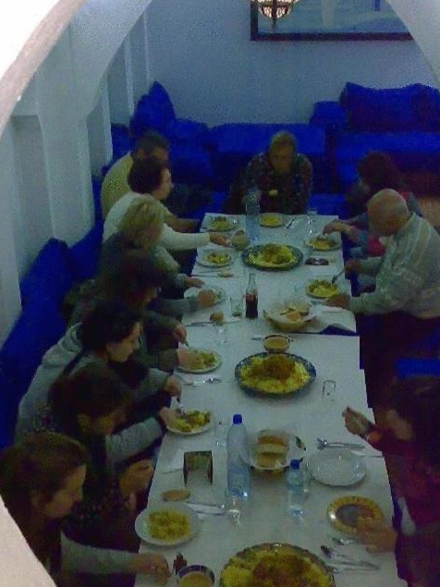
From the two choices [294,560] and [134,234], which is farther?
[134,234]

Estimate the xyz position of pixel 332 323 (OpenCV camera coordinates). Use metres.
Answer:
(0.67, 0.18, 5.08)

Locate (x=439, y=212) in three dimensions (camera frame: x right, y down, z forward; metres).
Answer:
(2.59, -0.96, 9.93)

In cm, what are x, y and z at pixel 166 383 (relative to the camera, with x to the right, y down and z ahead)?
(-27, 46, 434)

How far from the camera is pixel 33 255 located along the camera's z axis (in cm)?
633

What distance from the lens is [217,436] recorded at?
13.1 feet

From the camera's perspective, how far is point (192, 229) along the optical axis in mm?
6960

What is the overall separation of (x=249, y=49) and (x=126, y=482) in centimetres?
874

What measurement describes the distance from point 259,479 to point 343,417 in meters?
0.61

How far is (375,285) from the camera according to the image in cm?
549

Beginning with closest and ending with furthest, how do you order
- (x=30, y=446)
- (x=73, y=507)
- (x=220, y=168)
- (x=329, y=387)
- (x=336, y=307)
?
(x=30, y=446) → (x=73, y=507) → (x=329, y=387) → (x=336, y=307) → (x=220, y=168)

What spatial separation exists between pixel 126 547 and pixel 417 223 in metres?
2.81

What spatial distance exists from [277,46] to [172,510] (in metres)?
8.98

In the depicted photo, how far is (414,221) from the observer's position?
5373mm

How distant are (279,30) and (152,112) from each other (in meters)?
2.27

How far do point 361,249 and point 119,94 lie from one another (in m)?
4.71

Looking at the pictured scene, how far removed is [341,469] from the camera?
372 cm

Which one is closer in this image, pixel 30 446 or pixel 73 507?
pixel 30 446

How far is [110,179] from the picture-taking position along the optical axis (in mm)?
7036

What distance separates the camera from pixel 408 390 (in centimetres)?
347

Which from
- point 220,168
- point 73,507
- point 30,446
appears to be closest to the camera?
point 30,446

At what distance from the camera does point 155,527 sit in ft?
11.2

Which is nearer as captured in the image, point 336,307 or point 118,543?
point 118,543
